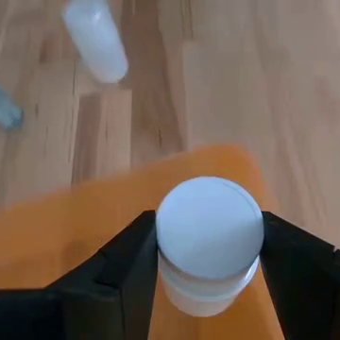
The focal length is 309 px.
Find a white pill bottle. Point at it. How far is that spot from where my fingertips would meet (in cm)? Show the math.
Where the fingertips would meet: pixel (213, 224), depth ≈ 10.9 cm
White pill bottle: pixel (210, 237), depth ≈ 9.4 cm
Forward = object depth - fingertip depth = 9.4 - 10.9 = -1.5 cm
Right of the fingertips ≈ -0.2 cm
Down from the fingertips ≈ 0.2 cm
Distance = sqrt(forward^2 + right^2 + down^2) = sqrt((-1.5)^2 + (-0.2)^2 + 0.2^2) = 1.5 cm
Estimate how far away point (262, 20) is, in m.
0.274
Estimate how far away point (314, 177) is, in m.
0.209
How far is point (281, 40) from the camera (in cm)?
26.3
